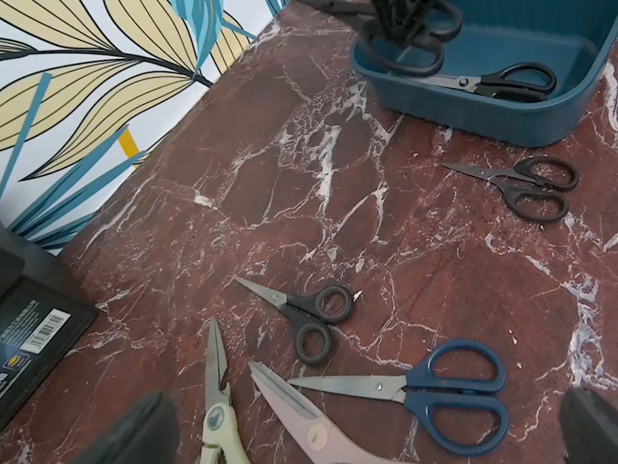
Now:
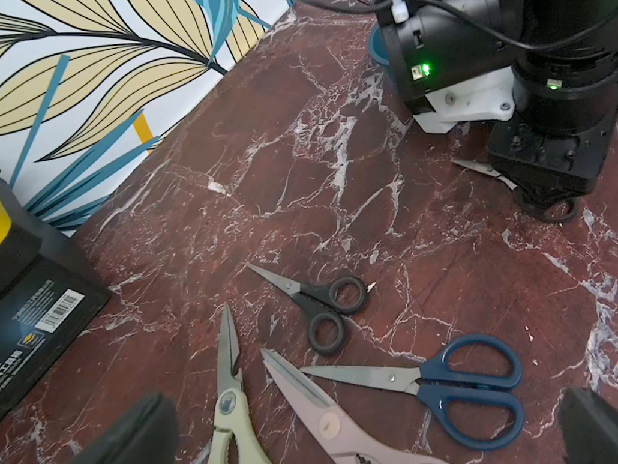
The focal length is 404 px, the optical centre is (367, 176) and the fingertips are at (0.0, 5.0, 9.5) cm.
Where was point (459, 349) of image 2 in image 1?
[444, 354]
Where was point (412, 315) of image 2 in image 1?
[398, 322]
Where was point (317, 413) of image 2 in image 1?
[305, 425]
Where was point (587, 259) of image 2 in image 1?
[568, 260]
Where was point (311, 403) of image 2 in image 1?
[299, 415]
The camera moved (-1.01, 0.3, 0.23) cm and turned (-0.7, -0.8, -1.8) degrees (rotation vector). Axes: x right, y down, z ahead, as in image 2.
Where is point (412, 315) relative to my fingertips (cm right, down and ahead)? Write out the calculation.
In image 1: (398, 322)
Lens distortion: small
With the camera's turn undone = (398, 322) rotated by (0.7, 0.8, 1.8) degrees = (399, 318)
Disparity in x = 399 - 412 = -13 px
Pixels from centre = 399 - 367 = 32 px
Depth = (focal length * move right - pixels from centre * move ahead) / disparity = (404 * (-1.01) - 32 * 0.23) / (-13) = (-408.04 - 7.36) / (-13) = -415.4 / (-13) = 32.0 cm
Right of the camera: about 3.6 cm
Down from the camera: about 10.3 cm
From the fingertips = (right, down, depth) - fingertips = (3.6, 10.3, 32.0) - (0.0, 5.0, 9.5) = (3.6, 5.3, 22.5) cm
Between the fingers? no
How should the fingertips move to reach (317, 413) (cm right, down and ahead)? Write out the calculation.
In image 1: (305, 425)
Lens distortion: small
With the camera's turn undone = (305, 425) rotated by (0.7, 0.8, 1.8) degrees = (304, 416)
Disparity in x = 304 - 317 = -13 px
Pixels from centre = 304 - 367 = -63 px
Depth = (focal length * move right - pixels from centre * move ahead) / disparity = (404 * (-1.01) - (-63) * 0.23) / (-13) = (-408.04 - (-14.49)) / (-13) = -393.55 / (-13) = 30.3 cm
Right of the camera: about -3.7 cm
Down from the camera: about 16.7 cm
From the fingertips = (right, down, depth) - fingertips = (-3.7, 16.7, 30.3) - (0.0, 5.0, 9.5) = (-3.7, 11.7, 20.8) cm
Between the fingers? no
